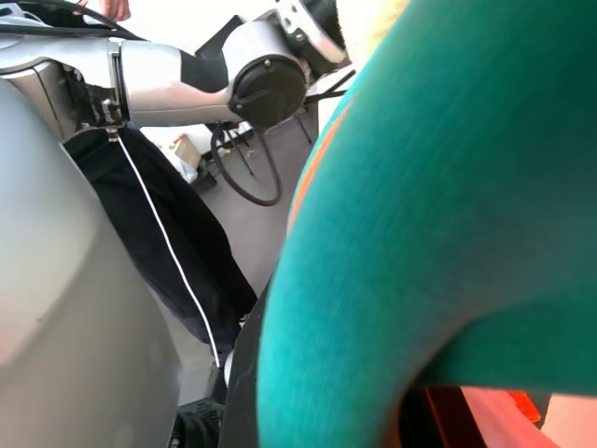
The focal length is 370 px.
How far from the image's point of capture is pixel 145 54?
30.2 cm

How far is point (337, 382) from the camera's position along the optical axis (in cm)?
5.4

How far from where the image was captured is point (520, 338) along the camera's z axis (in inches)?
2.27

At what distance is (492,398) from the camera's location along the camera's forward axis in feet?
0.249

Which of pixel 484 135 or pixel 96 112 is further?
pixel 96 112

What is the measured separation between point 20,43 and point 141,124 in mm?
97

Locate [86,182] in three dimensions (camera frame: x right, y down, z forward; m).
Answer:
(-0.148, -0.029, 0.262)

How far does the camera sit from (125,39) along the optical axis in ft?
1.005

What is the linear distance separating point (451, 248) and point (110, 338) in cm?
23.0

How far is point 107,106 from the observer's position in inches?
11.68

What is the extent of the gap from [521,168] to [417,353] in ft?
0.101

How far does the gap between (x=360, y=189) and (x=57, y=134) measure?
11.54 inches

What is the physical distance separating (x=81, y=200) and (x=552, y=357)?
0.259 metres

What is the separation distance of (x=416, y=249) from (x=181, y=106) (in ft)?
1.003

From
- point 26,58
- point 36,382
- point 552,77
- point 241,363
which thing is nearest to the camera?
point 552,77

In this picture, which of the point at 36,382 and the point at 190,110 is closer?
the point at 36,382

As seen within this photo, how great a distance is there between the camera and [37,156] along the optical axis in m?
0.221

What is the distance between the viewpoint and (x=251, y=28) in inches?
11.92

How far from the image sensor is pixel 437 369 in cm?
6.1

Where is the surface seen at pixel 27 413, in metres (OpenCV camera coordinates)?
(-0.126, 0.090, 0.172)

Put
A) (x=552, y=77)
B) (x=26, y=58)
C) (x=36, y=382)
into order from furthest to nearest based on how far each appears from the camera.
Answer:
(x=26, y=58) > (x=36, y=382) > (x=552, y=77)

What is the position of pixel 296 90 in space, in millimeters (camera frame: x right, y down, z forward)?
(2, -116, 321)

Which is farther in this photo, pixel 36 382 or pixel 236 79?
pixel 236 79
